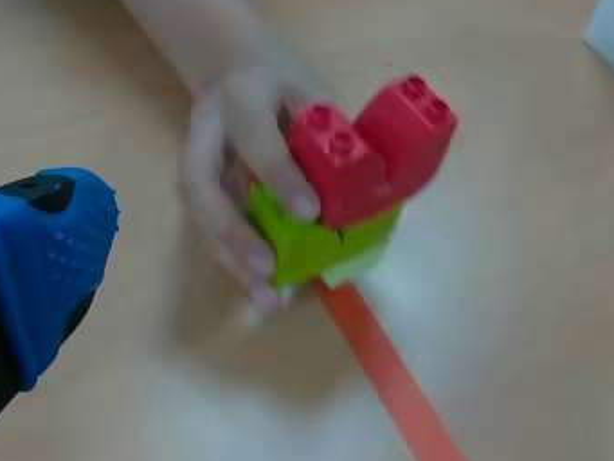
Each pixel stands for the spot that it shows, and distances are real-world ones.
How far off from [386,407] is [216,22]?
8.67 inches

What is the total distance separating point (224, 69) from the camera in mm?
363

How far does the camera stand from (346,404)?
0.33 metres

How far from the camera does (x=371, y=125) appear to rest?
0.28 m

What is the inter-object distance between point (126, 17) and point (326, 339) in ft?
0.92

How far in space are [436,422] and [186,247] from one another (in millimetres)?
152

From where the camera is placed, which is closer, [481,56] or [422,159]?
[422,159]

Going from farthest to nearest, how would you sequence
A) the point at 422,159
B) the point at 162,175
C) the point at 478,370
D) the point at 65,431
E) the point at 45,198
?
the point at 162,175 > the point at 478,370 > the point at 65,431 > the point at 422,159 > the point at 45,198

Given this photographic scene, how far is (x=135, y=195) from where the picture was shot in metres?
0.39

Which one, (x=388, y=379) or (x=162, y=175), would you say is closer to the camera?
(x=388, y=379)

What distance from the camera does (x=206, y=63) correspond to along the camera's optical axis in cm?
38.3

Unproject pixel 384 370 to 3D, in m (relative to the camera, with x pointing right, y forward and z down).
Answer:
(0.037, 0.339, 0.065)

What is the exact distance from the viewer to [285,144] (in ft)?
0.99

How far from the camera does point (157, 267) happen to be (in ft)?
1.20

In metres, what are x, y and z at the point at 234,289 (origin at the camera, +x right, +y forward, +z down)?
(-0.036, 0.361, 0.029)

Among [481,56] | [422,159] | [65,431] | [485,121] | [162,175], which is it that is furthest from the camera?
[481,56]

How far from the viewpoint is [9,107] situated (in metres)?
0.43

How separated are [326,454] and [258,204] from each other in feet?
0.37

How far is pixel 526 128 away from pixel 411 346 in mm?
183

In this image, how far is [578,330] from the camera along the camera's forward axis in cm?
36.0

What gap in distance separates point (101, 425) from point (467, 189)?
0.23 m

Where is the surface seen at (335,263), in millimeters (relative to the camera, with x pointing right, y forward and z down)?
(14, 342, 15)

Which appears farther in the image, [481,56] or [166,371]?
[481,56]
